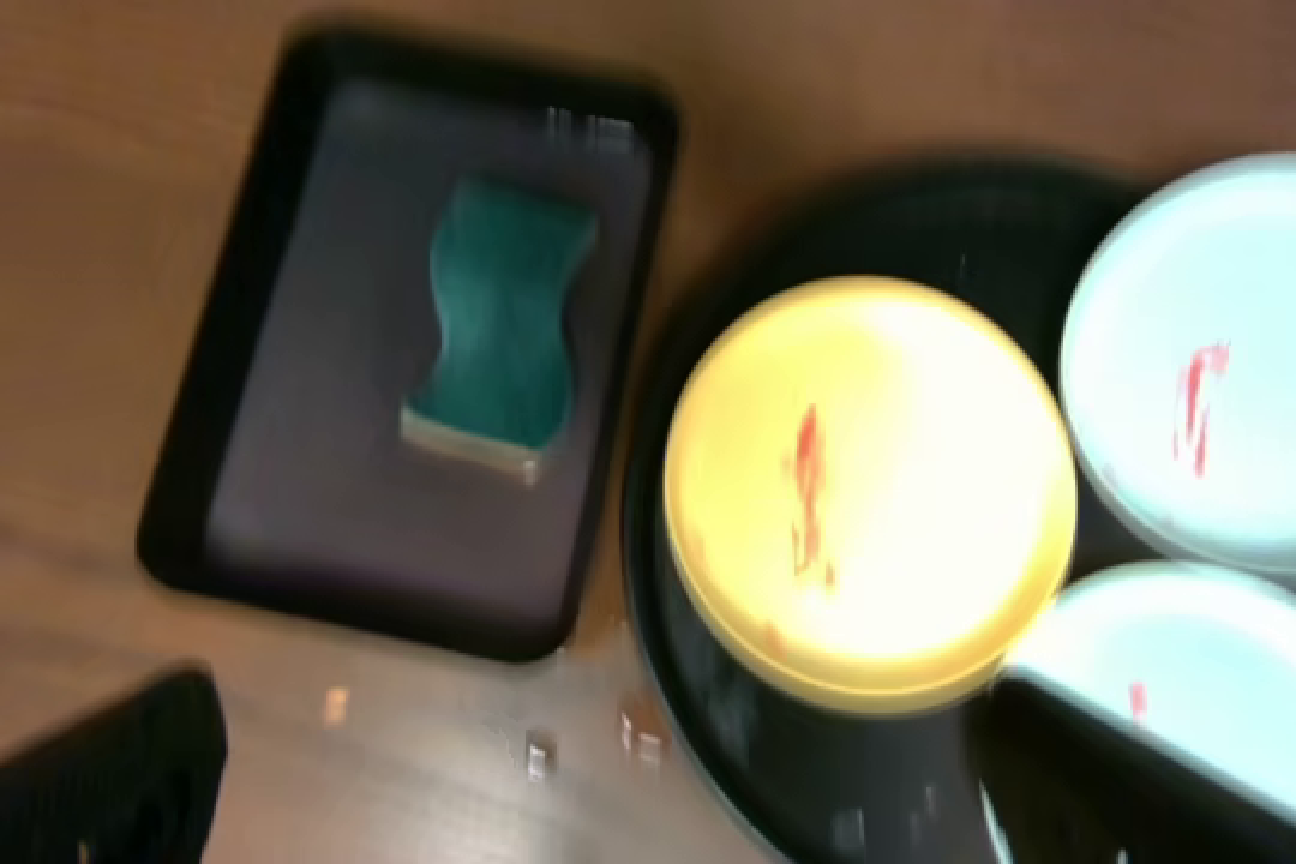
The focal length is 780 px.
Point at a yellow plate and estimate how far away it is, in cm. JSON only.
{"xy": [870, 469], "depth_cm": 36.4}
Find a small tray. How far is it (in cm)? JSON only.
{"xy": [315, 519], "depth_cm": 36.3}
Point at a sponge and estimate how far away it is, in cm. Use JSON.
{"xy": [486, 416], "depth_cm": 34.1}
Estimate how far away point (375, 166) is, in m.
0.388
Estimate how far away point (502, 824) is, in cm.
34.7
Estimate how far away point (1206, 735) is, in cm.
34.4
